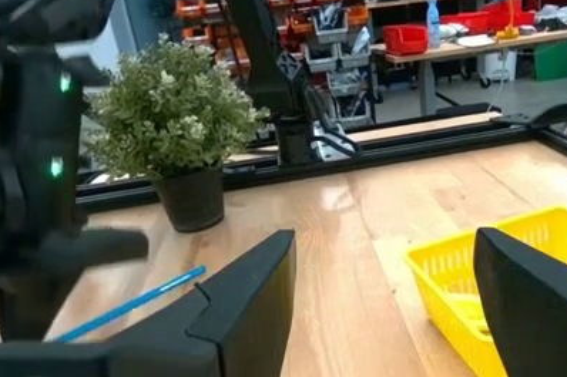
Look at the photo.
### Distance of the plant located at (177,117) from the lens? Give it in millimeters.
481 mm

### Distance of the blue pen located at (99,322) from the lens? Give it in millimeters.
390 mm

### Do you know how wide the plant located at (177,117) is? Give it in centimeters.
16.1 cm

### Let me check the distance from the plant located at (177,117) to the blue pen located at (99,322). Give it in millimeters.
209 mm

